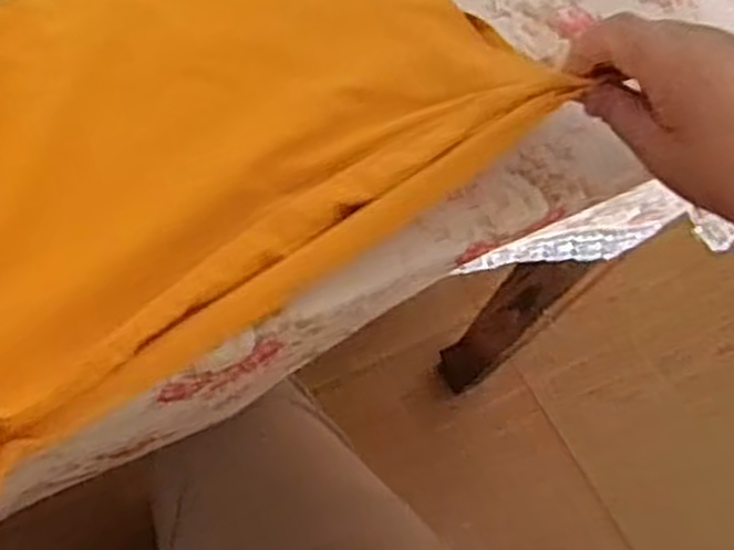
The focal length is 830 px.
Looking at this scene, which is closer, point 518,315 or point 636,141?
point 636,141

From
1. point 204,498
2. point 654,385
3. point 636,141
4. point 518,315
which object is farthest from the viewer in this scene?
point 654,385

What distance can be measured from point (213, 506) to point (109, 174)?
28.5 cm

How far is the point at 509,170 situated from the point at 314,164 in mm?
122

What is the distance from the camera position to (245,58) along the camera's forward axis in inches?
18.90

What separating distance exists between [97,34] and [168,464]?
32.7cm

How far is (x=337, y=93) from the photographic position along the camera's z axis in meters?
0.478

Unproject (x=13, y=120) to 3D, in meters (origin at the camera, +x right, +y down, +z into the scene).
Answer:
(-0.200, -0.087, 0.438)

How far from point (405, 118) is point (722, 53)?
149 millimetres

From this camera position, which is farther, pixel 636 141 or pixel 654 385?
pixel 654 385

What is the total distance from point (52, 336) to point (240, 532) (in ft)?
0.886

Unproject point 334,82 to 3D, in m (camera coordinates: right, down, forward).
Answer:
(-0.021, -0.112, 0.481)

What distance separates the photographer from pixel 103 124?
0.451 meters

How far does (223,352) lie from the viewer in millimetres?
434

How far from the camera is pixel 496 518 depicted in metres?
1.303

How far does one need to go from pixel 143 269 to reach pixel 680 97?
0.274 m

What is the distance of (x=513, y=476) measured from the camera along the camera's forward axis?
130.7cm

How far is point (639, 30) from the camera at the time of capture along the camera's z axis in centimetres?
42.6

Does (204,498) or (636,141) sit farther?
(204,498)

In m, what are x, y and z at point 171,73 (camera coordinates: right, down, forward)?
(-0.116, -0.118, 0.470)

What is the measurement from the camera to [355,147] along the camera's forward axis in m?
0.457

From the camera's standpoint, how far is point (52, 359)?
0.389 meters

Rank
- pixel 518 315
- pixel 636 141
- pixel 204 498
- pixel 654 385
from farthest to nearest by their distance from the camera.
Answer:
pixel 654 385
pixel 518 315
pixel 204 498
pixel 636 141
